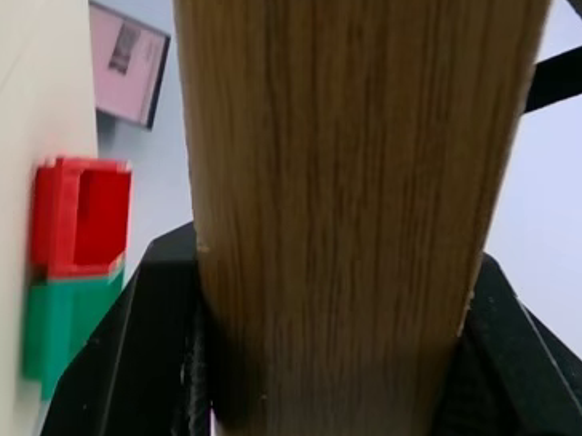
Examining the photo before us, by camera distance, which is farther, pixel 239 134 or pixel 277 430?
pixel 277 430

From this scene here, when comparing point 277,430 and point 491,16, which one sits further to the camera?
point 277,430

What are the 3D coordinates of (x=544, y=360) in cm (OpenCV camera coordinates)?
(2.6, 1.4, 6.7)

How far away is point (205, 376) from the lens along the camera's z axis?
0.247ft

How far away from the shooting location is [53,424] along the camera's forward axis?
59 millimetres

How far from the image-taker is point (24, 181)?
0.485 meters

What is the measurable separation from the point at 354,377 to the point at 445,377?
1.1 cm

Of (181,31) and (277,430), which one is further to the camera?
(277,430)

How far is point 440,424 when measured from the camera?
0.078m

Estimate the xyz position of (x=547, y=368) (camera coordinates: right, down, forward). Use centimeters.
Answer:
(2.6, 1.5, 6.7)

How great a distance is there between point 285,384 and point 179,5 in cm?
4.2

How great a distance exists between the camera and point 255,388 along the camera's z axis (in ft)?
0.237

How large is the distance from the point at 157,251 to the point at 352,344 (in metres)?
0.026

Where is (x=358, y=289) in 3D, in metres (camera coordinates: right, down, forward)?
(0.007, 0.007, 0.064)

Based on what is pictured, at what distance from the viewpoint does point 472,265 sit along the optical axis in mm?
64

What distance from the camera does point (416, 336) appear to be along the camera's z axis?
0.068 meters

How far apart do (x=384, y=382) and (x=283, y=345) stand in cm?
1.3

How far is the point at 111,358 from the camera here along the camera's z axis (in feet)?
0.211

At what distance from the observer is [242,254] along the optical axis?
62mm
